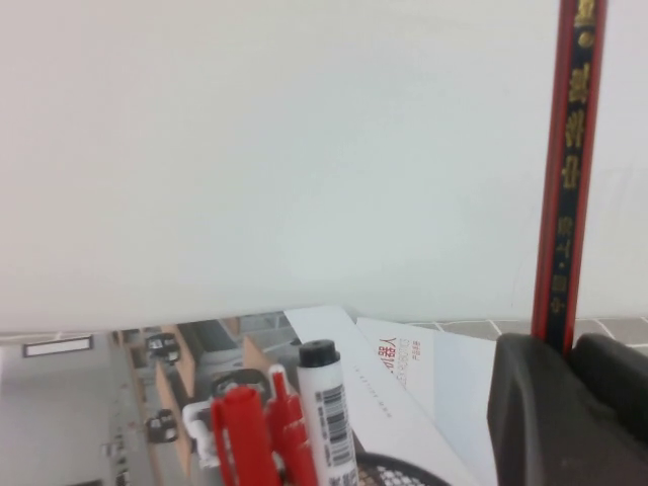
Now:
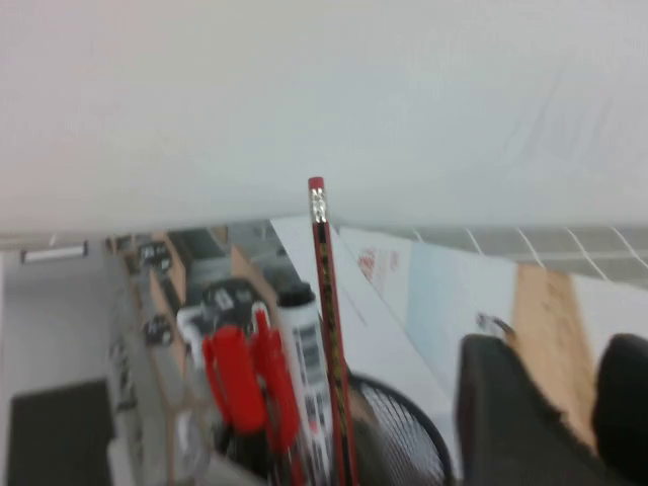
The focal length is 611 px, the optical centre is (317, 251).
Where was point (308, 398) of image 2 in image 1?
[332, 480]
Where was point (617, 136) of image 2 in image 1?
[638, 219]
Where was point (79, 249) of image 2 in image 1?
[84, 343]
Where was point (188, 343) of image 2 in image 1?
[194, 439]
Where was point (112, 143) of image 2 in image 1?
[123, 231]
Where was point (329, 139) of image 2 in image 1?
[343, 224]
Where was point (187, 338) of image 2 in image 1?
[193, 435]
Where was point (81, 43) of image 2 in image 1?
[96, 130]
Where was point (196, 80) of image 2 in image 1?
[210, 166]
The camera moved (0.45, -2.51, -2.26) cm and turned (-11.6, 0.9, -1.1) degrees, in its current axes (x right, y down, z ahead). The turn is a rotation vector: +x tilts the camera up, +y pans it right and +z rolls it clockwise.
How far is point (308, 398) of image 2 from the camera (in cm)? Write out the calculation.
Same point in image 1: (332, 480)
Lens distortion: small
Corrected for the turn = (332, 480) rotated by (11.6, -0.9, 1.1) degrees = (319, 347)
Parallax in y = 347 - 398 = -51 px
Pixels from centre = 347 - 251 = 96 px
Depth = (focal length * move down - pixels from centre * move ahead) / parallax = (611 * (-2.51) - 96 * (-2.26)) / (-51) = (-1533.61 - (-216.96)) / (-51) = -1316.65 / (-51) = 25.8 cm
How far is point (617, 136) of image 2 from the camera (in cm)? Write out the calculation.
Same point in image 1: (638, 219)
Lens distortion: small
Corrected for the turn = (638, 219) rotated by (11.6, -0.9, 1.1) degrees = (637, 99)
Parallax in y = 99 - 136 = -37 px
Pixels from centre = 99 - 251 = -152 px
Depth = (focal length * move down - pixels from centre * move ahead) / parallax = (611 * (-2.51) - (-152) * (-2.26)) / (-37) = (-1533.61 - 343.52) / (-37) = -1877.13 / (-37) = 50.7 cm
